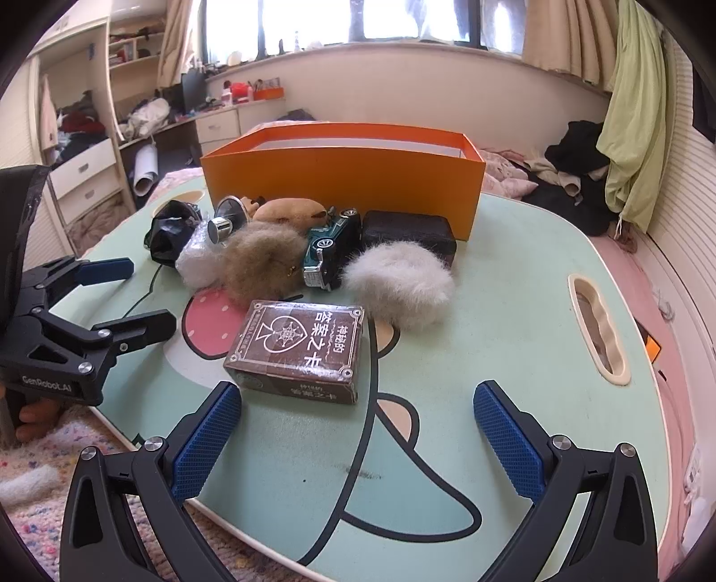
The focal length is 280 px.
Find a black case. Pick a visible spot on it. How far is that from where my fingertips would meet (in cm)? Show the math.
Where the fingertips would meet: pixel (360, 381), depth ≈ 12.9 cm
Black case: pixel (407, 230), depth ≈ 16.2 cm
Ahead = object depth - fingertip depth = 16.2 - 12.9 = 3.3 cm
Right of the fingertips ≈ 2.9 cm
Down from the fingertips ≈ -8.2 cm
Straight-line distance = √(ahead² + right² + down²) = √(3.3² + 2.9² + (-8.2)²) = 9.3 cm
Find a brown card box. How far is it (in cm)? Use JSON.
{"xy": [297, 352], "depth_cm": 11.0}
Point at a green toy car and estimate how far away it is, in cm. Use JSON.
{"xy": [331, 249], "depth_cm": 14.8}
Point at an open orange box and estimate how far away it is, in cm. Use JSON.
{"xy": [339, 170], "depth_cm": 18.7}
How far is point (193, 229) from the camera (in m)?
0.168
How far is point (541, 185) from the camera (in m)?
0.755
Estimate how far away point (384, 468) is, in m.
0.093
